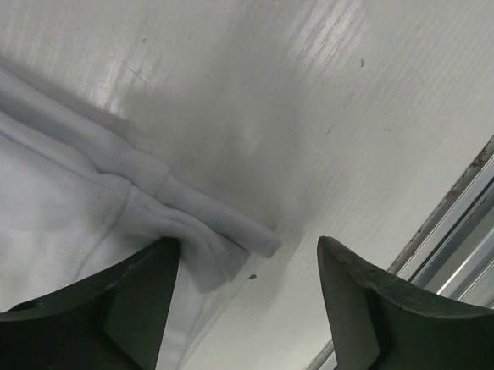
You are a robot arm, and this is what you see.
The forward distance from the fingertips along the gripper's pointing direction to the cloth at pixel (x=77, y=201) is 0.5 cm.
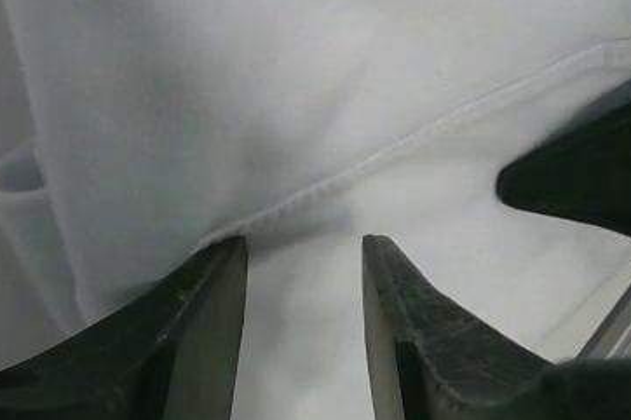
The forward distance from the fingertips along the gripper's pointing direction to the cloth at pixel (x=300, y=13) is 2.5 cm.
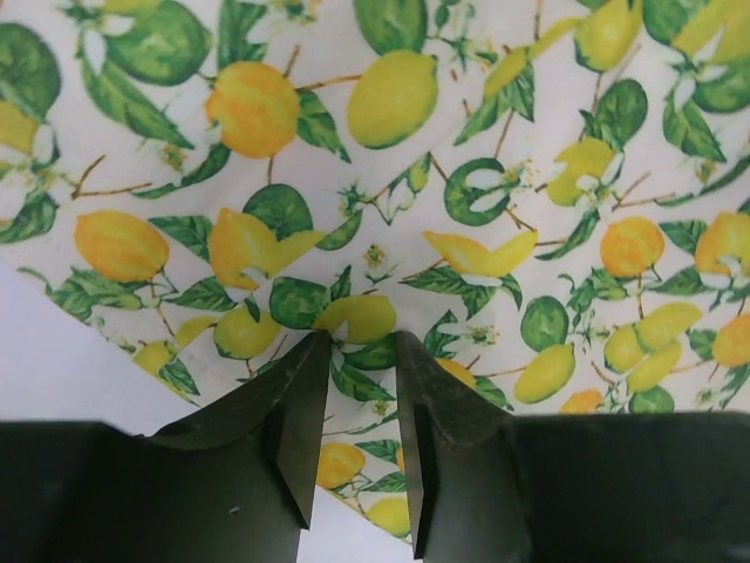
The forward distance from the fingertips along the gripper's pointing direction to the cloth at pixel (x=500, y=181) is 2.4 cm.
